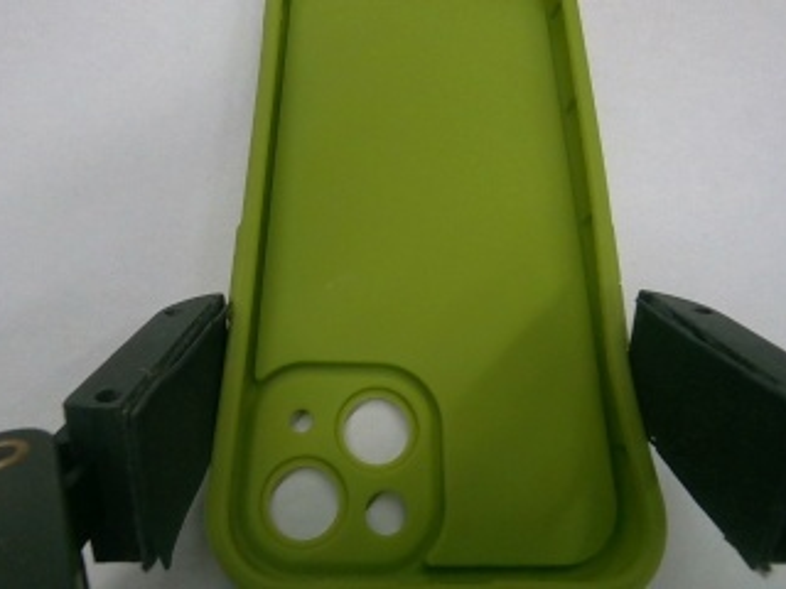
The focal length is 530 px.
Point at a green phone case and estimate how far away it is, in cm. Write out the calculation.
Pixel: (428, 305)
Edges: (232, 294), (620, 294)
Size in the image = 620 - 232 = 388 px
Real size: about 6.9 cm
Distance from the camera = focal length * real size / size in the image = 530 * 6.9 / 388 = 9.4 cm
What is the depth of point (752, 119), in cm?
13.5
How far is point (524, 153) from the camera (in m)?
0.114
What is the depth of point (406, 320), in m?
0.098
